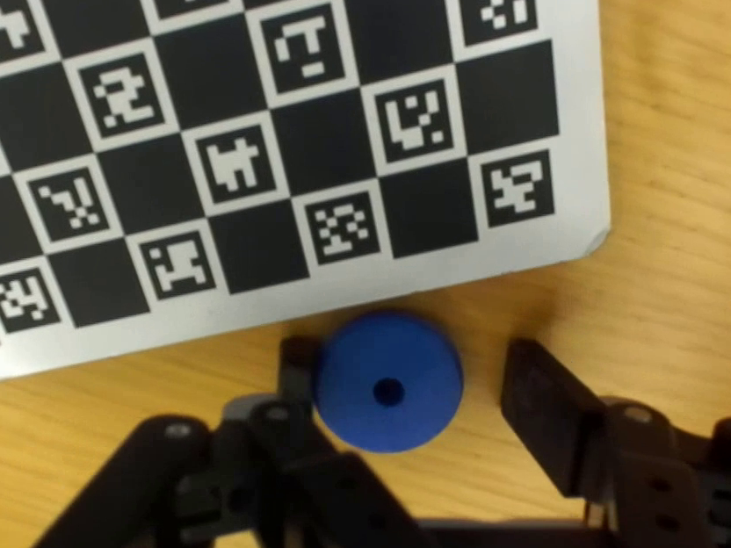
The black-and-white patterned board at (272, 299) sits 6.1 in from the camera.
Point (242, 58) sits 5.3 in from the camera.
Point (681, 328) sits 6.7 in from the camera.
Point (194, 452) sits 4.2 in from the camera.
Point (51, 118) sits 5.3 in from the camera.
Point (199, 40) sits 5.2 in from the camera.
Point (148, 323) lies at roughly 6.0 in from the camera.
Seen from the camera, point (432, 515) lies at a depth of 7.3 in.
